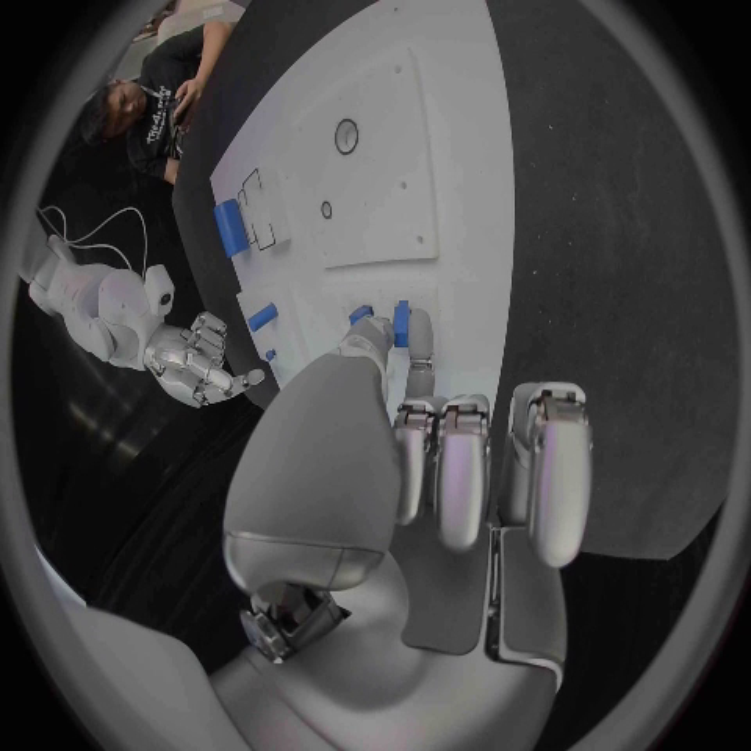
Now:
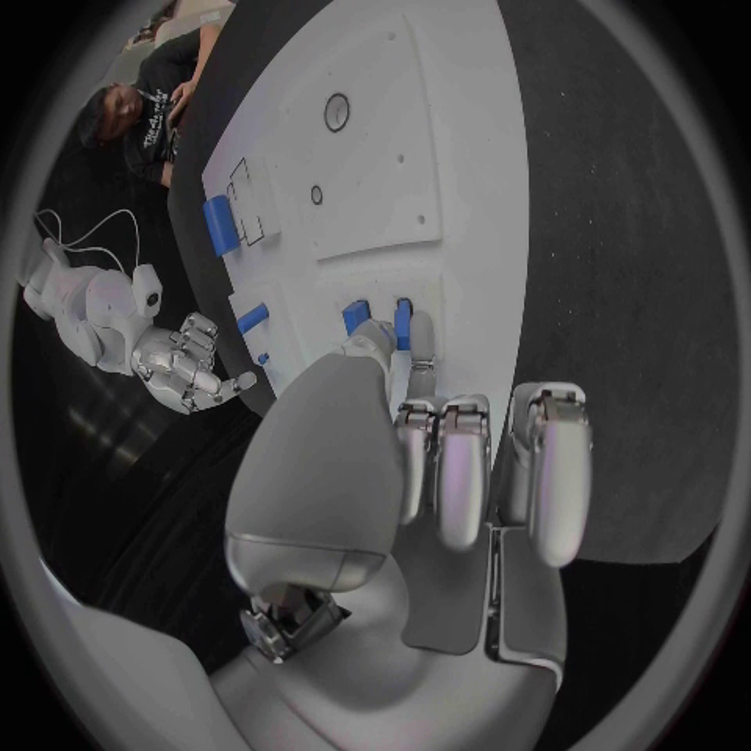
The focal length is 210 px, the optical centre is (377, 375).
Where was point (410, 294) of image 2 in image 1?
[410, 299]
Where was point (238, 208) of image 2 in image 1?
[249, 214]
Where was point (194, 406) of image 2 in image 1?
[205, 399]
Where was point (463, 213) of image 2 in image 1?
[457, 234]
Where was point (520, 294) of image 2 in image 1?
[505, 306]
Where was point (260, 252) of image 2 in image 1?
[270, 256]
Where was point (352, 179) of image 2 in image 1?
[360, 199]
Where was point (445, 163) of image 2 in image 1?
[441, 190]
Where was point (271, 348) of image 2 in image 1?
[279, 345]
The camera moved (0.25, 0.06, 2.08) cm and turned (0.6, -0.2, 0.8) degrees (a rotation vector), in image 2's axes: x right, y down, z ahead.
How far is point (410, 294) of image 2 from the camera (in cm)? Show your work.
Match in image 1: (410, 299)
Lens distortion: too large to triangulate
Estimated depth ≈ 13.6 cm
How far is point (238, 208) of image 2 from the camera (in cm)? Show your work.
Match in image 1: (249, 214)
Lens distortion: too large to triangulate
Estimated depth ≈ 17.6 cm
